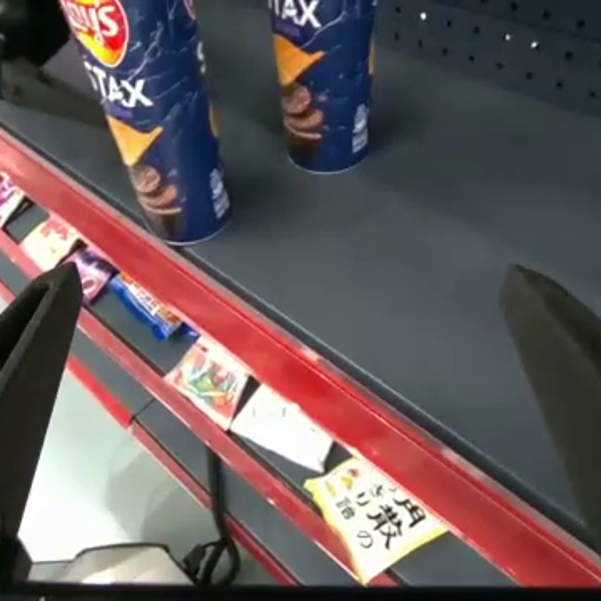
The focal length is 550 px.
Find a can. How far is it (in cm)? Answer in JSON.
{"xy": [321, 27], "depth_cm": 31.6}
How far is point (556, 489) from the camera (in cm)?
25.4
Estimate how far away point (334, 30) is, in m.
0.318
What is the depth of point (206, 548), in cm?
105.6
